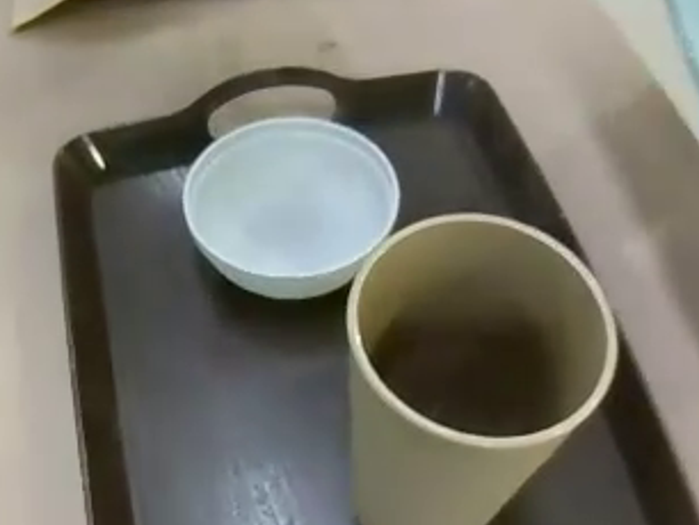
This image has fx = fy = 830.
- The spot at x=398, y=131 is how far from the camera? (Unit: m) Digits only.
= 0.538
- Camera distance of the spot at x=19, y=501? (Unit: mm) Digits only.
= 383
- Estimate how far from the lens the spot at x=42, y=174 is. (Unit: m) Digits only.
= 0.514
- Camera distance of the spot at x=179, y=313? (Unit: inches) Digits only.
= 17.7
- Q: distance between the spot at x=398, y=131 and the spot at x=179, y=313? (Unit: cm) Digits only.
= 19.2
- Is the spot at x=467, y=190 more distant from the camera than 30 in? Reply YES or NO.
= NO
